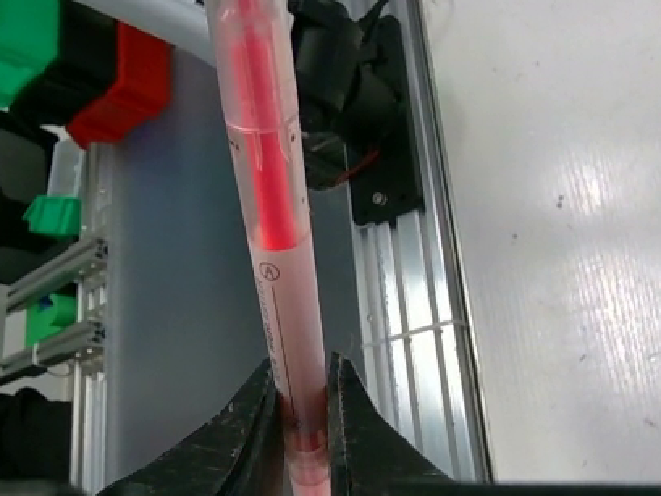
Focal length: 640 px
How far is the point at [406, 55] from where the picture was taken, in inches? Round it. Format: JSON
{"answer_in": 23}
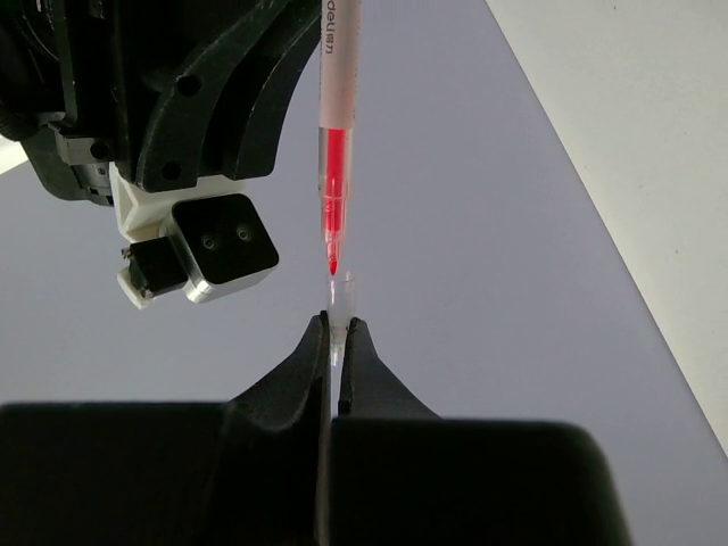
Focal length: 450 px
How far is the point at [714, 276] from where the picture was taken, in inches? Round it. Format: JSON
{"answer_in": 17}
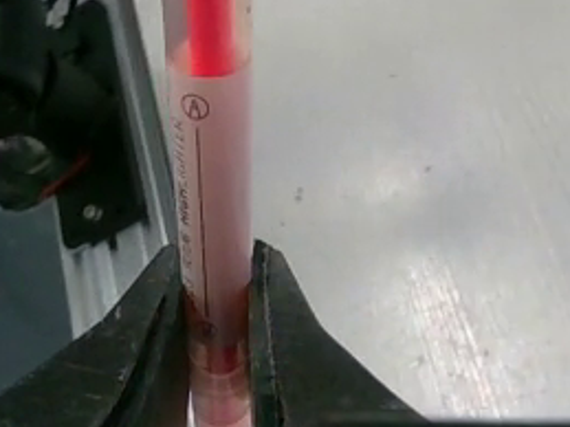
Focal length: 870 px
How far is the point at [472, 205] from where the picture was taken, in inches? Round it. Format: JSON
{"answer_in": 19}
